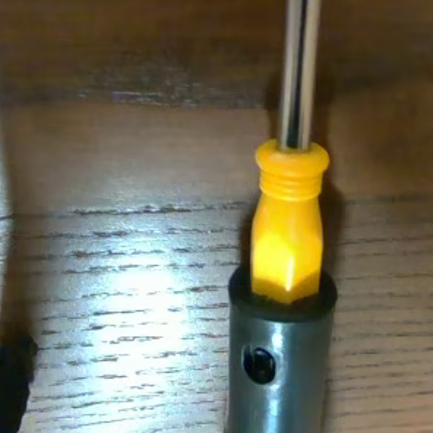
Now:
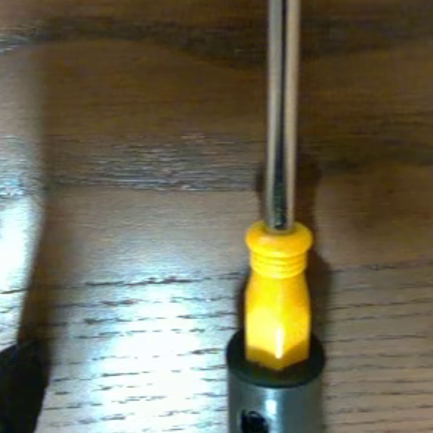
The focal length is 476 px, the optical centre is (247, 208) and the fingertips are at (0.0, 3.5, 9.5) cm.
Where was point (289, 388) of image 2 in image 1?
[298, 323]
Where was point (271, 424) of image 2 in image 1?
[278, 361]
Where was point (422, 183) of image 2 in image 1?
out of view
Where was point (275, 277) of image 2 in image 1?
[288, 200]
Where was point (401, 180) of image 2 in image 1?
[425, 101]
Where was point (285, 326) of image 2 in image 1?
[296, 256]
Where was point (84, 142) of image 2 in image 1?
[73, 46]
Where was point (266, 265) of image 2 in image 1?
[279, 186]
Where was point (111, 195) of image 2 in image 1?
[104, 110]
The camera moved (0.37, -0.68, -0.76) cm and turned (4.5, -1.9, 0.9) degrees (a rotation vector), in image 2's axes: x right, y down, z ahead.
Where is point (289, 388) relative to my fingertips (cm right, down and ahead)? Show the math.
Match in image 1: (298, 323)
Lens distortion: small
Corrected for the turn = (298, 323) rotated by (-4.5, 1.9, -0.9) degrees = (318, 363)
Parallax in x = 318 - 289 = 29 px
Pixels from centre = 318 - 247 = 71 px
Depth = (focal length × move right - pixels from centre × move ahead) / parallax = (476 × 0.37 - 71 × (-0.76)) / 29 = (176.12 - (-53.96)) / 29 = 230.08 / 29 = 7.9 cm
Right of the camera = (x - centre x) × depth / focal length = (289 - 247) × 7.9 / 476 = 0.7 cm
Down from the camera = (y - centre y) × depth / focal length = (388 - 208) × 7.9 / 476 = 3.0 cm
From the fingertips = (right, down, depth) - fingertips = (0.7, 3.0, 7.9) - (0.0, 3.5, 9.5) = (0.7, -0.5, -1.6) cm
Between the fingers? maybe
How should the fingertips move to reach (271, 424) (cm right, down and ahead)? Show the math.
Match in image 1: (278, 361)
Lens distortion: small
Corrected for the turn = (278, 361) rotated by (-4.5, 1.9, -0.9) degrees = (298, 403)
Parallax in x = 298 - 271 = 27 px
Pixels from centre = 298 - 247 = 51 px
Depth = (focal length × move right - pixels from centre × move ahead) / parallax = (476 × 0.37 - 51 × (-0.76)) / 27 = (176.12 - (-38.76)) / 27 = 214.88 / 27 = 8.0 cm
Right of the camera = (x - centre x) × depth / focal length = (271 - 247) × 8.0 / 476 = 0.4 cm
Down from the camera = (y - centre y) × depth / focal length = (424 - 208) × 8.0 / 476 = 3.6 cm
From the fingertips = (right, down, depth) - fingertips = (0.4, 3.6, 8.0) - (0.0, 3.5, 9.5) = (0.4, 0.1, -1.5) cm
Between the fingers? yes
